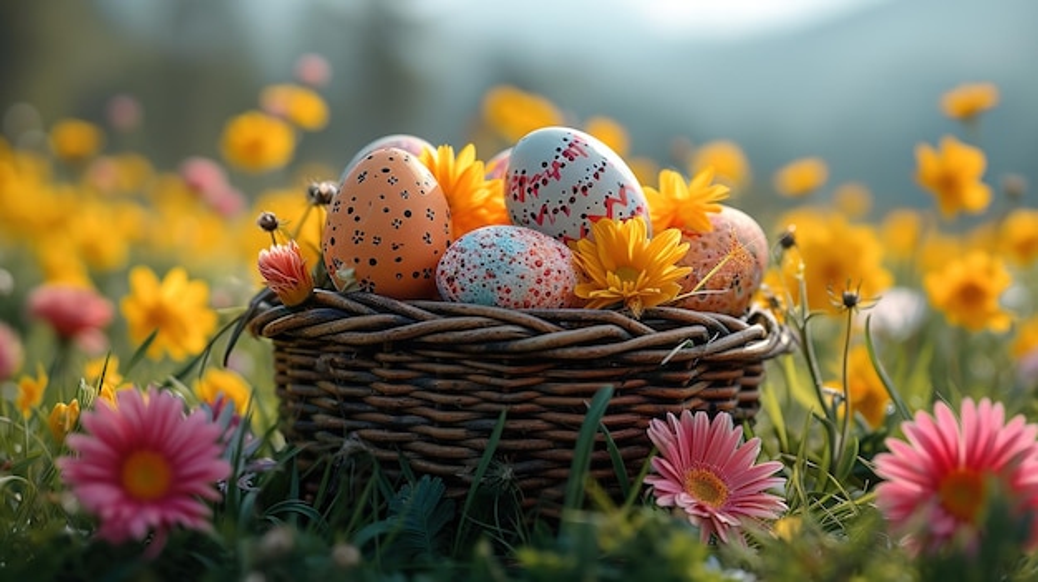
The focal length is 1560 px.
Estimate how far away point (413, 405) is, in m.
0.601
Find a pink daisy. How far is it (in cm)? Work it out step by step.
Pixel: (145, 466)
Endpoints: (58, 466), (229, 466)
Apparent size = 229 - 58 = 171 px
Actual size: about 5.7 cm
Depth = focal length * actual size / apparent size = 1560 * 5.7 / 171 = 52.0 cm
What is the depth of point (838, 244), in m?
0.805
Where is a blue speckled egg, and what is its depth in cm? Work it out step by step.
Pixel: (508, 269)
Endpoints: (438, 266), (576, 274)
Apparent size = sqrt((576 - 438)^2 + (274 - 266)^2) = 138 px
Actual size: about 5.4 cm
Depth = focal length * actual size / apparent size = 1560 * 5.4 / 138 = 61.0 cm
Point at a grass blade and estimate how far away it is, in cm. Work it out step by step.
Pixel: (480, 476)
Endpoints: (455, 551), (504, 410)
Apparent size = sqrt((504 - 455)^2 + (551 - 410)^2) = 149 px
Actual size: about 5.6 cm
Depth = focal length * actual size / apparent size = 1560 * 5.6 / 149 = 58.6 cm
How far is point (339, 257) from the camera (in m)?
0.631
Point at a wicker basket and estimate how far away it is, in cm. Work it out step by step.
Pixel: (494, 370)
Endpoints: (276, 385), (788, 345)
Apparent size = sqrt((788 - 276)^2 + (385 - 345)^2) = 514 px
Actual size: about 19.8 cm
Depth = focal length * actual size / apparent size = 1560 * 19.8 / 514 = 60.1 cm
